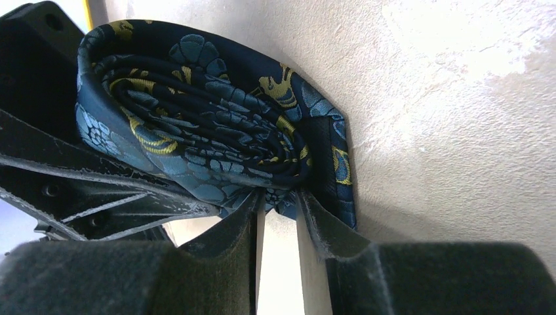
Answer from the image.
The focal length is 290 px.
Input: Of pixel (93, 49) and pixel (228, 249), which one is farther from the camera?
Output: pixel (93, 49)
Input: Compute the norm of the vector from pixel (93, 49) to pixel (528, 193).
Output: 6.3 inches
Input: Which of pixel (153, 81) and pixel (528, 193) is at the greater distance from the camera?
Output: pixel (153, 81)
